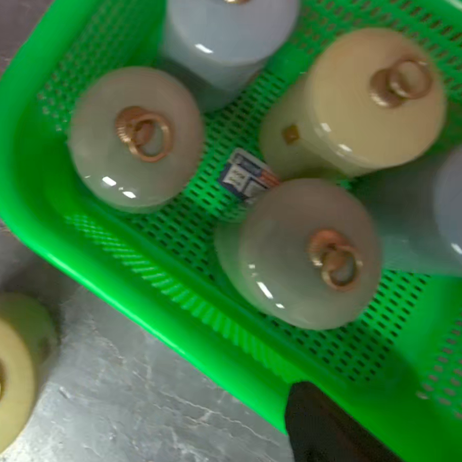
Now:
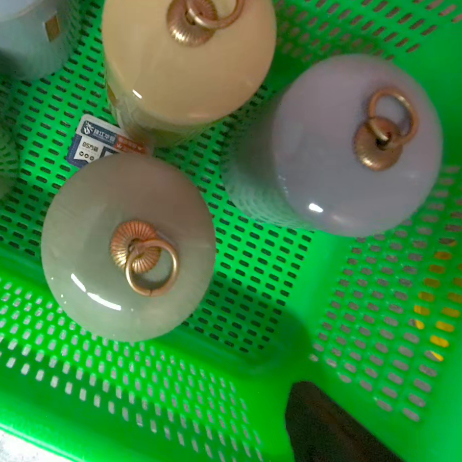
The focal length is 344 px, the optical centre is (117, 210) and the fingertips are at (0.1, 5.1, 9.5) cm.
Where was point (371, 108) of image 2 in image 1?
out of view
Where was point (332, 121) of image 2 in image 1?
out of view
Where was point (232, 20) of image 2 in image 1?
[420, 95]
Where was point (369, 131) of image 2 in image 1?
out of view
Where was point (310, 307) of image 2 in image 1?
[418, 351]
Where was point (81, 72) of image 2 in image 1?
[239, 113]
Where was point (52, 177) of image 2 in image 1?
[203, 193]
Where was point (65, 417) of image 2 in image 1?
[235, 361]
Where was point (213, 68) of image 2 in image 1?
[399, 127]
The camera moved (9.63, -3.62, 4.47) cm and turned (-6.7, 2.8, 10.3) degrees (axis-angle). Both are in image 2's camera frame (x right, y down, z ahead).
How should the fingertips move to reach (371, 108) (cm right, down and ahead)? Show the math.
In image 1: out of view, so can't triangulate
Estimated depth ≈ 14.7 cm
Right of the camera ≈ 10.9 cm
Down from the camera ≈ -4.0 cm
From the fingertips = (right, down, depth) - fingertips = (10.9, -4.0, 14.7) - (0.1, 5.1, 9.5) = (10.8, -9.1, 5.2) cm
Would closing now pinch that exact spot? no
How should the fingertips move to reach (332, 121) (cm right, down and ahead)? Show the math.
In image 1: out of view, so can't triangulate
Estimated depth ≈ 15.3 cm
Right of the camera ≈ 9.5 cm
Down from the camera ≈ -3.7 cm
From the fingertips = (right, down, depth) - fingertips = (9.5, -3.7, 15.3) - (0.1, 5.1, 9.5) = (9.4, -8.8, 5.8) cm
Would closing now pinch that exact spot? no
